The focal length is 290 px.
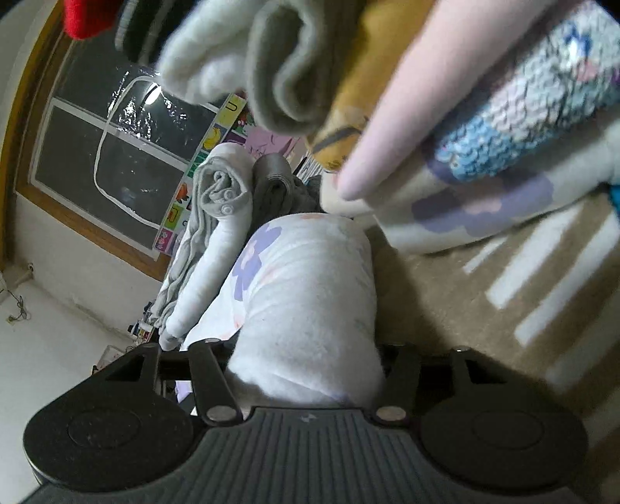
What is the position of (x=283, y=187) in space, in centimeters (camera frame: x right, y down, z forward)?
(-1.9, -5.7, 21.6)

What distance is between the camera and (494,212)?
0.08m

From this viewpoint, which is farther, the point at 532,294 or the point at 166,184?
the point at 166,184

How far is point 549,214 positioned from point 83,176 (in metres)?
2.08

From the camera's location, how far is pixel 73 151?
4.239ft

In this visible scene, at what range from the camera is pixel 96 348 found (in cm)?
168.9

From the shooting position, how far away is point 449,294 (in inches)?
4.34

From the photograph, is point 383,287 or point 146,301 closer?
point 383,287

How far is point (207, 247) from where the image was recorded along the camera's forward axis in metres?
0.22

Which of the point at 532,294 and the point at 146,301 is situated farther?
the point at 146,301

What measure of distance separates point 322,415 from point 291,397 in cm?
1.2

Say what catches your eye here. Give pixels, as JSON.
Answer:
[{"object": "dark window", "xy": [108, 163]}]

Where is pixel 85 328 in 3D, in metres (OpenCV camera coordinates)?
(-1.763, 0.531, 1.729)

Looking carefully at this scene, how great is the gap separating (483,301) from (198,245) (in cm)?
21.4

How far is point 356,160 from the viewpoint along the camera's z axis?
74 mm

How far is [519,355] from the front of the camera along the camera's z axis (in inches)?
2.70

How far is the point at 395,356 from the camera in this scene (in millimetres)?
88

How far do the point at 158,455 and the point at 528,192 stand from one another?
0.12 m
